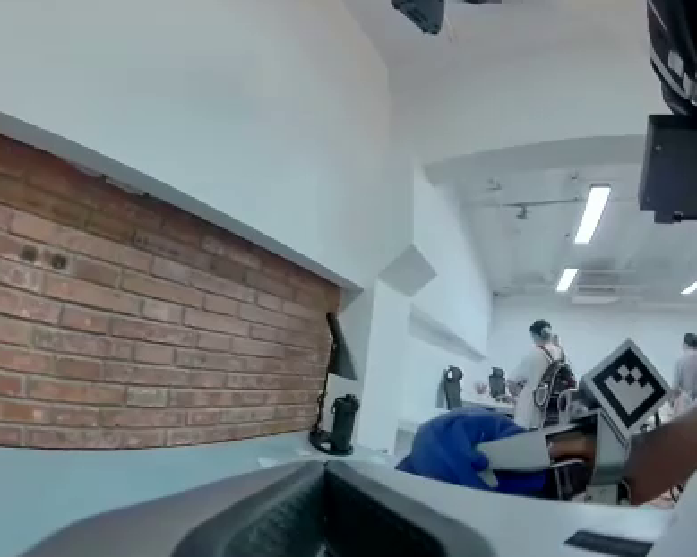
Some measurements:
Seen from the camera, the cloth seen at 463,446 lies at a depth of 19.6cm.
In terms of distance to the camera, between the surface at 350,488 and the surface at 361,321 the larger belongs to the surface at 361,321.
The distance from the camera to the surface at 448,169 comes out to 145.7cm.
